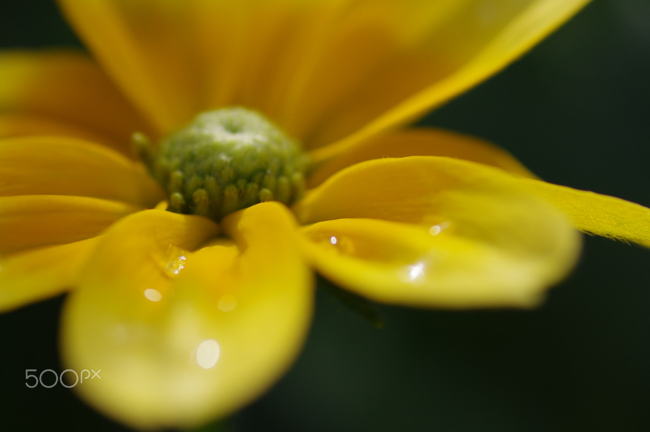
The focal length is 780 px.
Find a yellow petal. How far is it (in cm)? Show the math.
Location: (437, 236)
Endpoints: (299, 217), (578, 250)
Size in pixels = √((578 − 299)² + (250 − 217)²) = 281 px
Real size ≈ 2.3 cm
Distance from the camera = focal length × real size ÷ size in pixels = 780 × 2.3 ÷ 281 = 6.4 cm
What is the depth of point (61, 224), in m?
0.073
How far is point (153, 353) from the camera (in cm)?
5.7
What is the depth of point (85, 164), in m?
0.080
